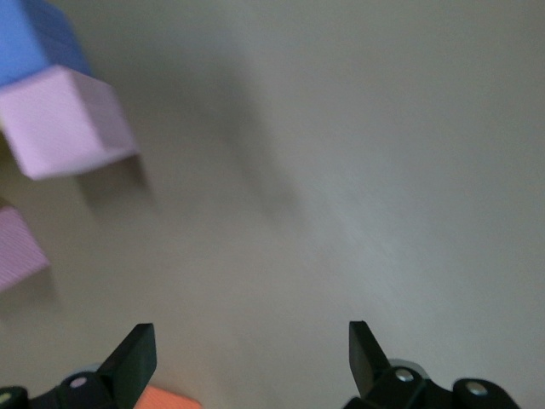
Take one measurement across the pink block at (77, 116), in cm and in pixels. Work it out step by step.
Real span: about 8.7 cm
Edge pixels: (7, 142), (118, 101)
Span in pixels = sqrt((118 - 7)^2 + (142 - 101)^2) = 118 px
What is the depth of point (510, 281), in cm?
30.9
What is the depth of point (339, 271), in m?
0.309
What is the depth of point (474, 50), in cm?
27.2
